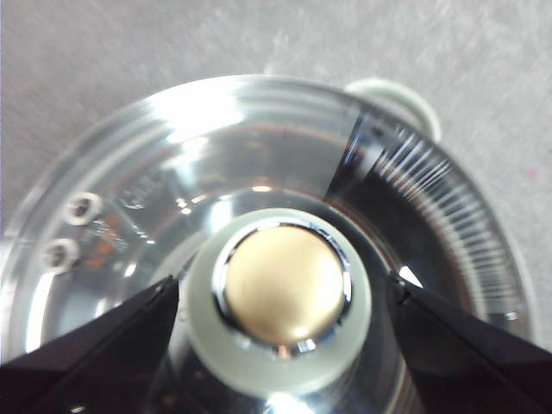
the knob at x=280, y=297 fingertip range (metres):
0.004
